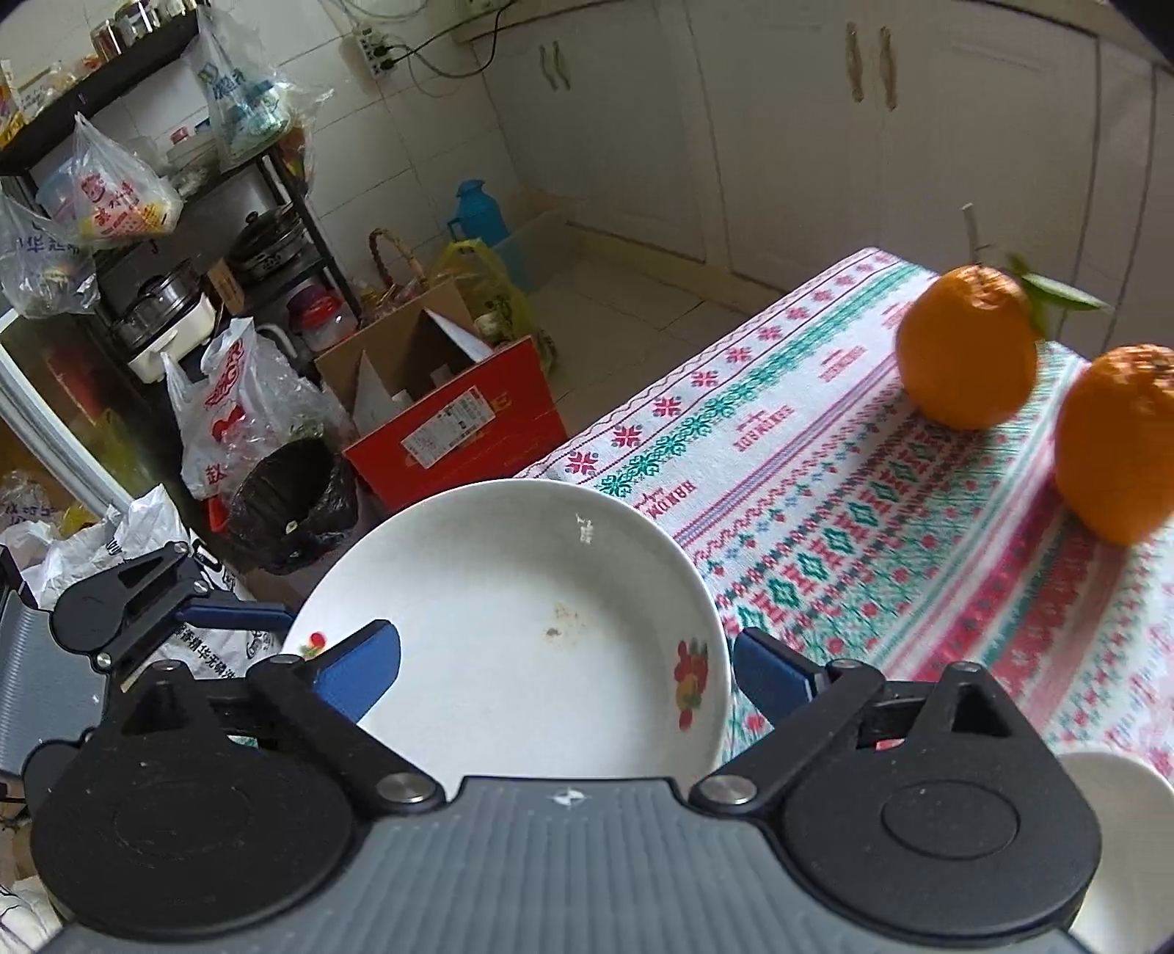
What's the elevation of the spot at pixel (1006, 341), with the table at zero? 6.1cm.
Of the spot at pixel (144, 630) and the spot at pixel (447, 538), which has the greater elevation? The spot at pixel (144, 630).
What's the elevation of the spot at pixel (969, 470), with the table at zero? 0.0cm.
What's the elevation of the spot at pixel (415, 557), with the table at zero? 3.8cm.
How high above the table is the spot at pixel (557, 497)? 4.5cm.
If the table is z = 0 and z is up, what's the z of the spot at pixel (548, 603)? 1.9cm.
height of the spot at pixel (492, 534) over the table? 3.7cm.
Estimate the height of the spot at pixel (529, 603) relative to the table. 2.1cm.
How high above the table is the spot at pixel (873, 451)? 0.0cm.
